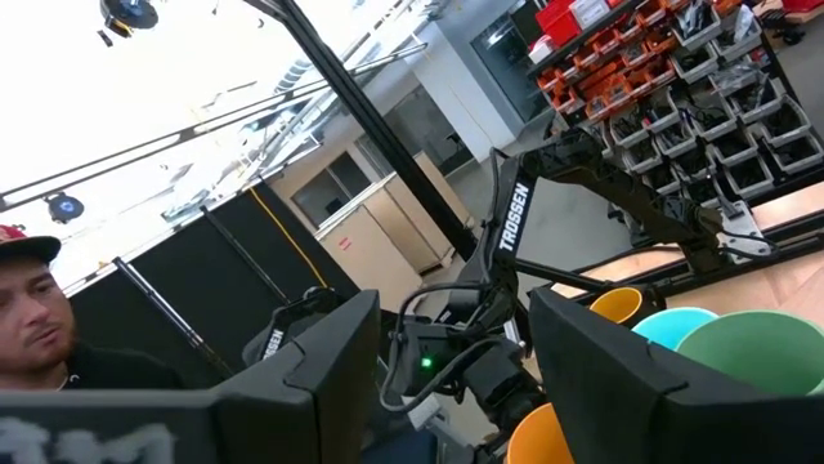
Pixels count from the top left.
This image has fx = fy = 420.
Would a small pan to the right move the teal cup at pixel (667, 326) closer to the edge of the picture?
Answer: no
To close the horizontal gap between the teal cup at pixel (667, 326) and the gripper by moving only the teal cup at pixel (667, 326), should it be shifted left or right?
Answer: left
